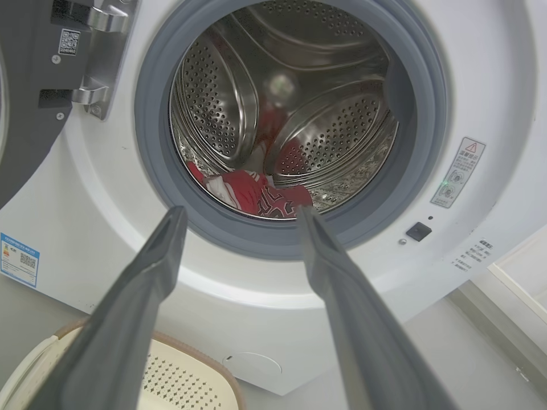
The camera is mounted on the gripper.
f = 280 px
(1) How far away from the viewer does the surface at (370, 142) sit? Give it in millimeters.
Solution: 729
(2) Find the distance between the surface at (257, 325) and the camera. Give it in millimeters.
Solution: 471
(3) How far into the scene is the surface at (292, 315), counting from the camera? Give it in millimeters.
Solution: 450
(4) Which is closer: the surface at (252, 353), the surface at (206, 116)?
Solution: surface at (252, 353)
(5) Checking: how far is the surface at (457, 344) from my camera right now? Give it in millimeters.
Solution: 1220
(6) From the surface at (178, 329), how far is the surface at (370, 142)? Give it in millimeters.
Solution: 609
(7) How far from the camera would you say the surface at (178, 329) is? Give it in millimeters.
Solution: 495
